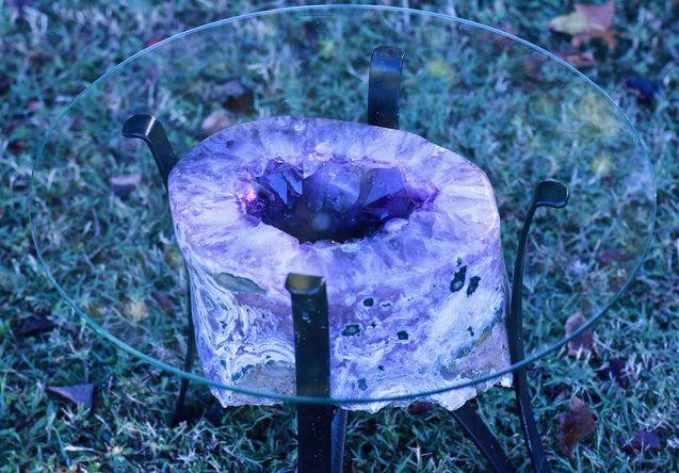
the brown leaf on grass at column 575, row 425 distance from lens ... 101.6 cm.
